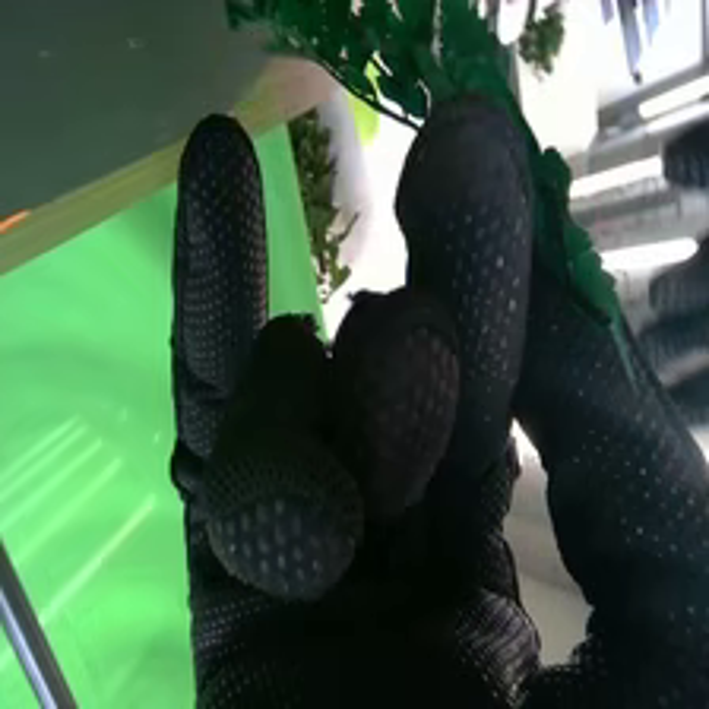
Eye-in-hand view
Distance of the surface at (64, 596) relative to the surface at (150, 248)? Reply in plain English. My estimate is 56.8 cm.
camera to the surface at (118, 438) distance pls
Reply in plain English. Approximately 100.5 cm.
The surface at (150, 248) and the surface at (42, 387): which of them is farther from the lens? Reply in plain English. The surface at (150, 248) is farther.
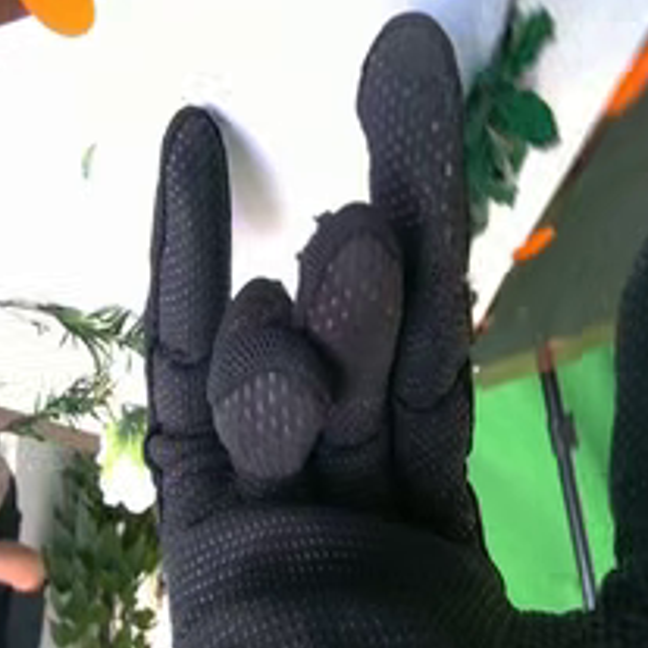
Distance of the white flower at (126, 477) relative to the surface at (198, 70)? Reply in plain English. My estimate is 19.3 cm.
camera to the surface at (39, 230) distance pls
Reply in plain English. Approximately 12.6 cm.
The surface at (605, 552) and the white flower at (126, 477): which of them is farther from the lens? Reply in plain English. The surface at (605, 552) is farther.
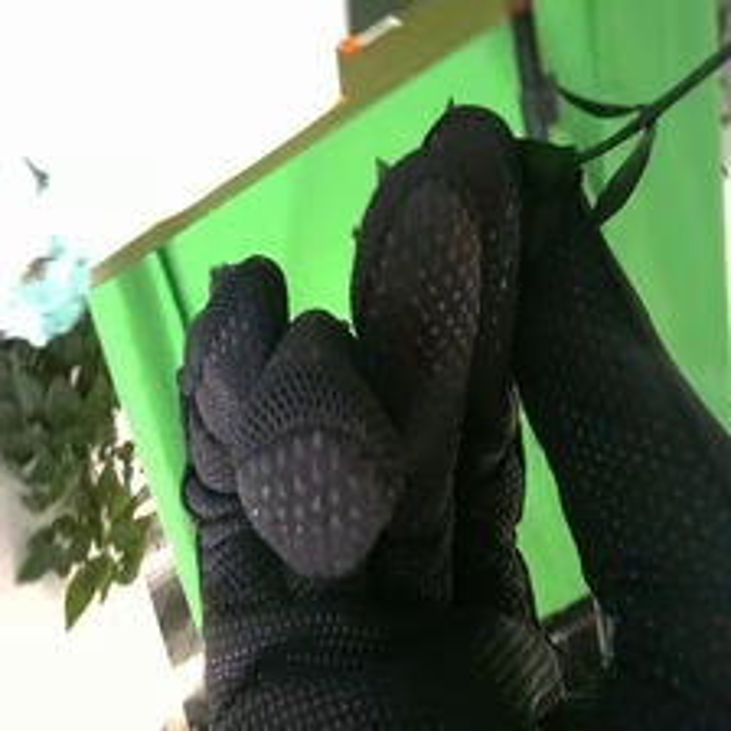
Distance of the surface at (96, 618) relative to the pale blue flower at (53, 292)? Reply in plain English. My estimate is 322.8 cm.
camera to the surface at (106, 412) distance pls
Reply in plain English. Approximately 252.0 cm.
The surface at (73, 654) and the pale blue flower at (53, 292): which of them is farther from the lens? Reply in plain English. The surface at (73, 654) is farther.
